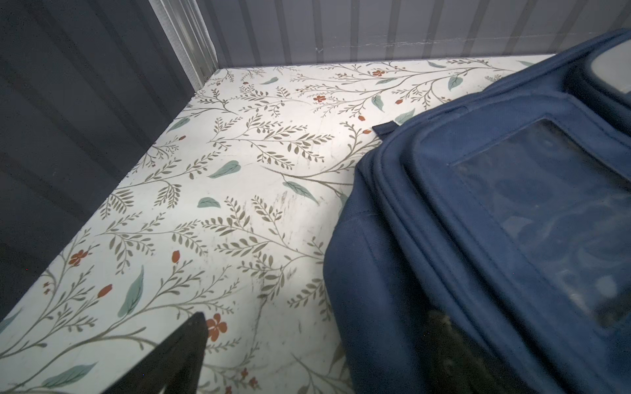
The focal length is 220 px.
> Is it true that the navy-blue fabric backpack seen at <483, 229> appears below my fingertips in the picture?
no
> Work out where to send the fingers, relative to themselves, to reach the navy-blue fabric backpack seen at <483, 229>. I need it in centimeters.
right 7.5 cm, up 3.2 cm, forward 1.9 cm
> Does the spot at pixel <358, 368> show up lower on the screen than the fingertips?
yes
